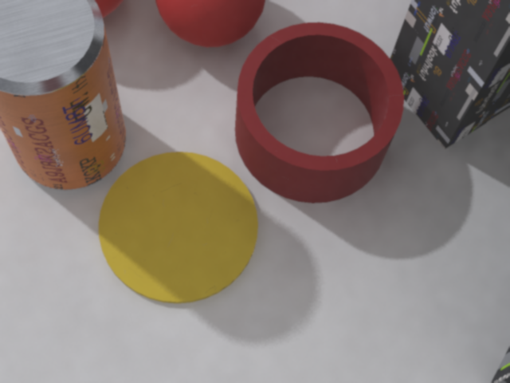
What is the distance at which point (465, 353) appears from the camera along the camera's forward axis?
474 millimetres

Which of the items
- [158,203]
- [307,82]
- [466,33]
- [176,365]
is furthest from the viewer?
[307,82]

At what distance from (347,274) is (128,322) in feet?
0.410

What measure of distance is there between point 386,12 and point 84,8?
0.743 ft

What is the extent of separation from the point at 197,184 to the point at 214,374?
11.0cm

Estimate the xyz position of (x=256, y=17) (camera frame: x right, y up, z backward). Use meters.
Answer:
(0.001, 0.103, -0.511)

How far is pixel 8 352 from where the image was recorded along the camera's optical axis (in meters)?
0.462

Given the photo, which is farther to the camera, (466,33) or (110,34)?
(110,34)

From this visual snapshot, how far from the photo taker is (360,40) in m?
0.491

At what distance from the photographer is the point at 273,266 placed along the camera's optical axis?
0.488m

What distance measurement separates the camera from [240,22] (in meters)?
0.502

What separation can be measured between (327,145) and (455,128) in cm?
7.6

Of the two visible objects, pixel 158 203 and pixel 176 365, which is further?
pixel 158 203

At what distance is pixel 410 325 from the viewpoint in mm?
479

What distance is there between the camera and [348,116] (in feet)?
1.727

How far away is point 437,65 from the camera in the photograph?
0.475m

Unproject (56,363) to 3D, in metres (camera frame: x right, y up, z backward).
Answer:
(-0.107, -0.092, -0.461)

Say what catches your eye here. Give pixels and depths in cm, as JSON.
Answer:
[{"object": "can", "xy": [59, 92], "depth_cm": 39.4}]
